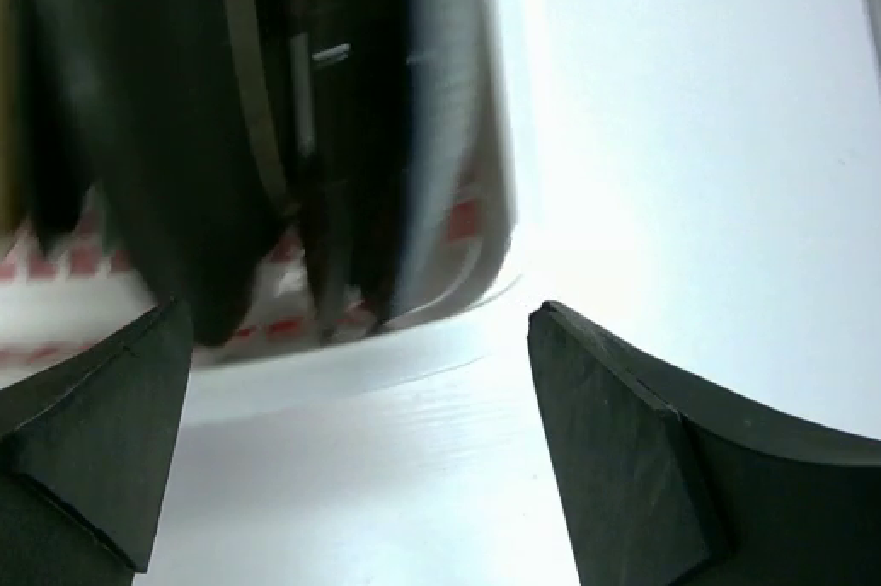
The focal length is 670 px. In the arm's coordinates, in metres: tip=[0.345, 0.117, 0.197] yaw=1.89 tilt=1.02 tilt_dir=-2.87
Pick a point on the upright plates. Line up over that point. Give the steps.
Upright plates: at (157, 91)
Going straight down, the gripper lands at: (347, 318)
Offset right in the picture: about -0.048 m
Offset up in the picture: about 0.054 m
Picture right, in the arm's axes = (cos(yaw), sin(yaw)) = (cos(1.89), sin(1.89)) = (-0.314, 0.949)
Picture up, in the arm's axes = (-sin(yaw), cos(yaw)) = (-0.949, -0.314)
Move = offset right * picture right + offset up * picture up = -0.048 * (-0.314, 0.949) + 0.054 * (-0.949, -0.314) = (-0.036, -0.063) m
New position = tip + move = (0.345, 0.117) + (-0.036, -0.063) = (0.309, 0.054) m
Distance to move = sqrt((-0.036)^2 + (-0.063)^2) = 0.073 m
Already lined up (within 0.02 m)? 0.073 >= 0.02, so no
